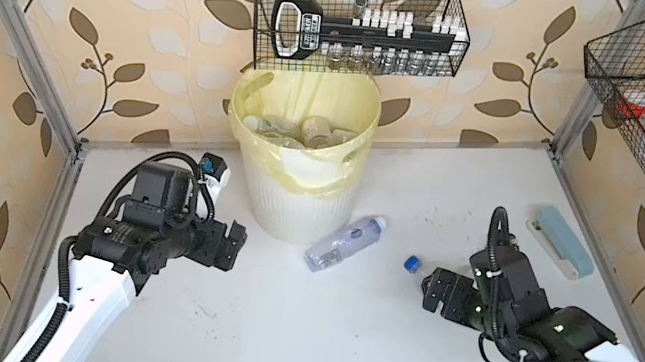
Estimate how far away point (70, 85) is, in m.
1.138
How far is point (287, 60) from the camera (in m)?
0.898
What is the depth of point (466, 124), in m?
1.206
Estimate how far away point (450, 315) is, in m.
0.727
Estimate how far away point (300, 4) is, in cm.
81.6
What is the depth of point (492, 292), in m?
0.617
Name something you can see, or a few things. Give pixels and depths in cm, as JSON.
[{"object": "white ribbed trash bin", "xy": [298, 198], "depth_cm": 89.5}, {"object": "yellow bin liner bag", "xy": [310, 133], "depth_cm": 98.7}]
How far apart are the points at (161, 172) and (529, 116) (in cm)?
95.0
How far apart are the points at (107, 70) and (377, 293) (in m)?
0.735
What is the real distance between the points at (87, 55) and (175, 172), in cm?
61.5
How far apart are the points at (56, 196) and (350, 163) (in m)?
0.739
